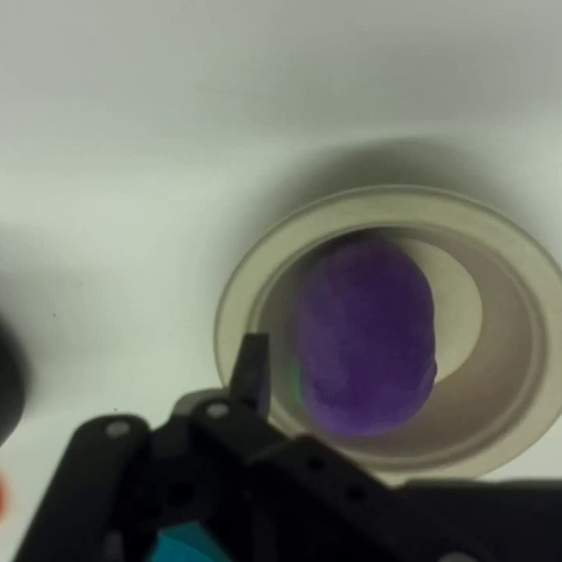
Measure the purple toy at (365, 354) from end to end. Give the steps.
True size ≈ 7.7 cm
Endpoints: (361, 240), (369, 434)
Apparent size = √((369 − 361)² + (434 − 240)²) = 194 px
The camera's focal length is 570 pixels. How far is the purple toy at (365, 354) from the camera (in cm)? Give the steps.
Depth = focal length × true size ÷ apparent size = 570 × 7.7 ÷ 194 = 22.6 cm
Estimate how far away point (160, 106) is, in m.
0.242
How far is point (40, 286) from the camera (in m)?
0.289
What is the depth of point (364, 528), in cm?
7.8
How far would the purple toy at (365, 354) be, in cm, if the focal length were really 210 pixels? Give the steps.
Depth = focal length × true size ÷ apparent size = 210 × 7.7 ÷ 194 = 8.3 cm
